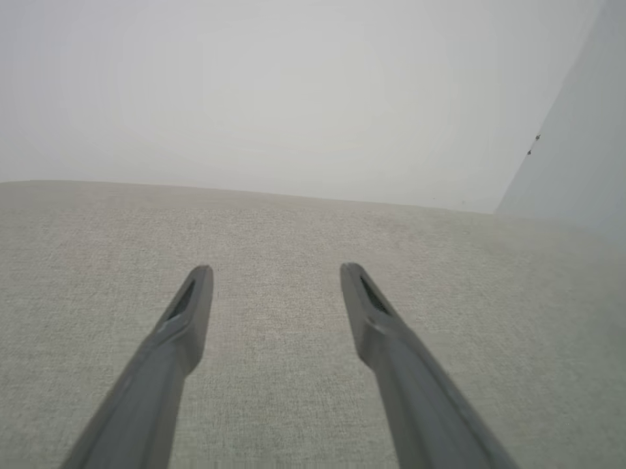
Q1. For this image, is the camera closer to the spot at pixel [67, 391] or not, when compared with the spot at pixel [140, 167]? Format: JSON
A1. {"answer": true}

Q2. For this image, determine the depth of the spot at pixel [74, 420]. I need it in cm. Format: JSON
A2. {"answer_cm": 17.2}

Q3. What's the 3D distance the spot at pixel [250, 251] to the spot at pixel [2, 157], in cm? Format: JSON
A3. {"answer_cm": 51.9}

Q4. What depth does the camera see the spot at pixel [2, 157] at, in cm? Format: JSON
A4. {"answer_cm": 48.2}

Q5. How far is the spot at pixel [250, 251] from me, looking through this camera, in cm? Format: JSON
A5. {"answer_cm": 32.7}

